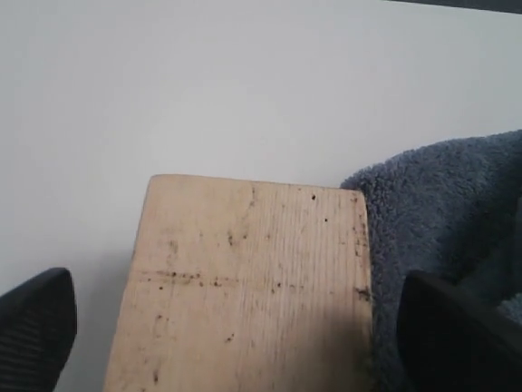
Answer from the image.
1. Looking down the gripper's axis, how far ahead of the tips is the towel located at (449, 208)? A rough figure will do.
6 centimetres in the pointing direction.
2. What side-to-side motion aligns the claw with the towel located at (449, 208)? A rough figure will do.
Approximately 8 centimetres to the right.
